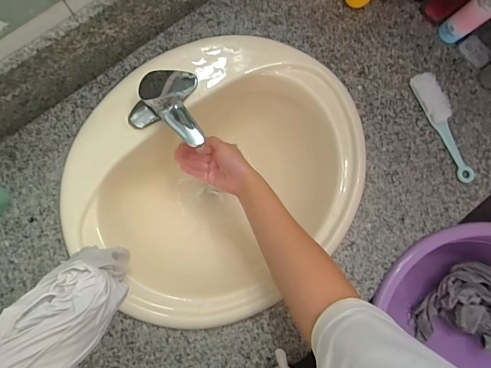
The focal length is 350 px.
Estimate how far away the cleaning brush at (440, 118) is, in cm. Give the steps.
Edge pixels: (418, 73), (473, 180)
Real size parallel to the image plane ~ 21.4 cm
Apparent size = sqrt((473 - 418)**2 + (180 - 73)**2) = 120 px
Distance = focal length * real size / apparent size = 350 * 21.4 / 120 = 62.4 cm
